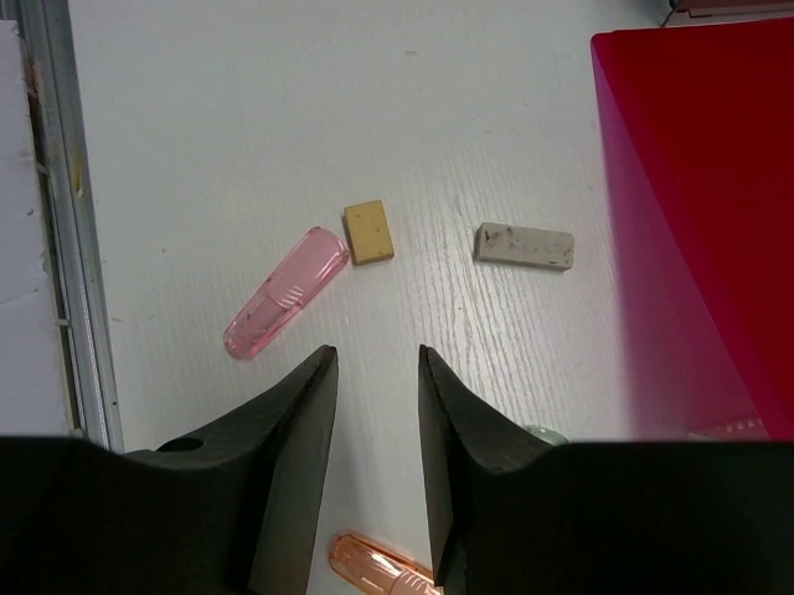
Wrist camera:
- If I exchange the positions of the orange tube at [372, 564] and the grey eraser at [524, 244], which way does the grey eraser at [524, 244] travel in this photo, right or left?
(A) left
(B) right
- (A)
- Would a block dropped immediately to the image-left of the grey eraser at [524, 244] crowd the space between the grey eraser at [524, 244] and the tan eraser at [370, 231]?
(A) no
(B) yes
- (B)
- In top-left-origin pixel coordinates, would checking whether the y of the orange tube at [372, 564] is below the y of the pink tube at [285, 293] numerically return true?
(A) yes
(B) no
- (B)
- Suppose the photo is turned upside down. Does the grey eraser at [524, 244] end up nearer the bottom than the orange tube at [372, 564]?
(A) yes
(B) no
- (A)
